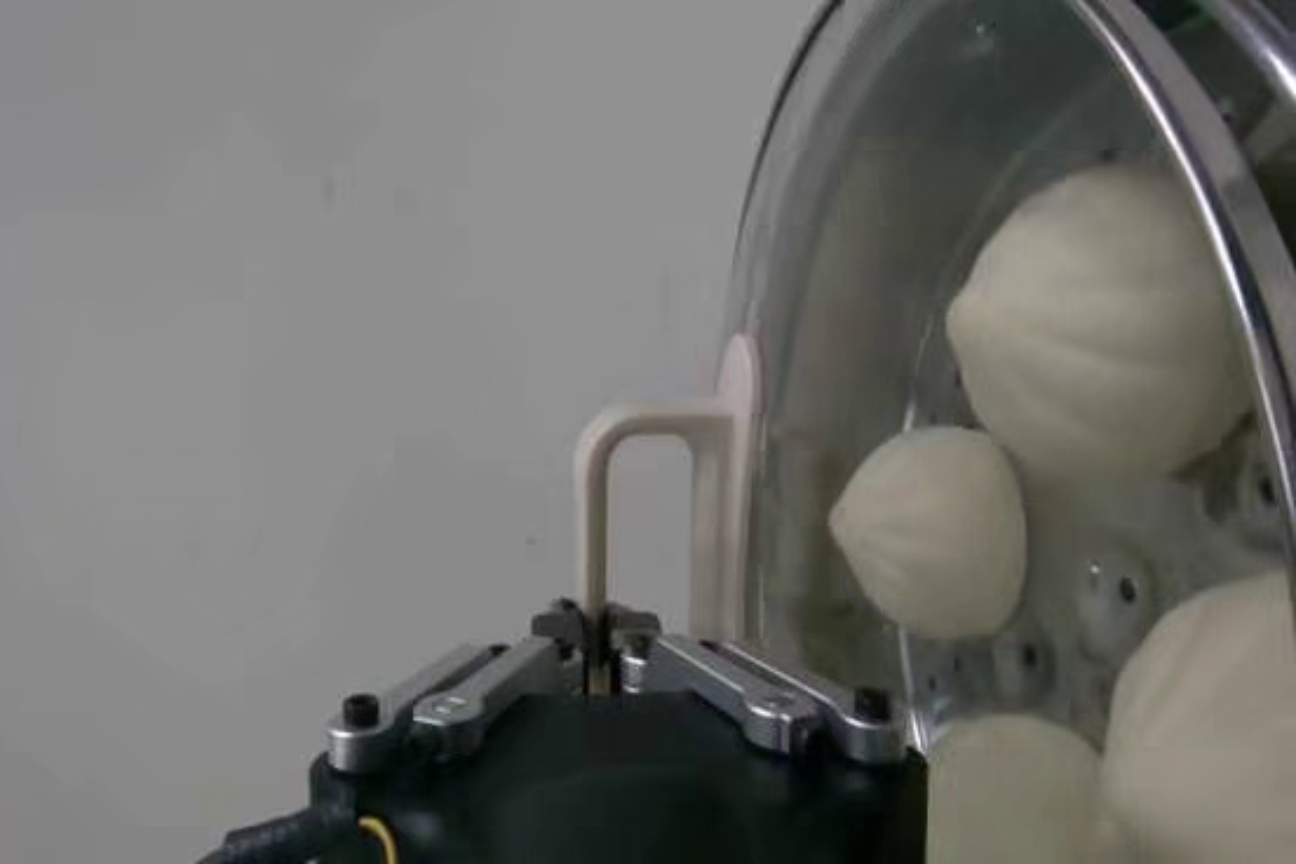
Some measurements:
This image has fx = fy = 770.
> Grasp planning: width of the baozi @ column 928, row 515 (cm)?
Something like 5.9 cm.
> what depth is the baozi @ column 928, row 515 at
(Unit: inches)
The depth is 10.0 in.
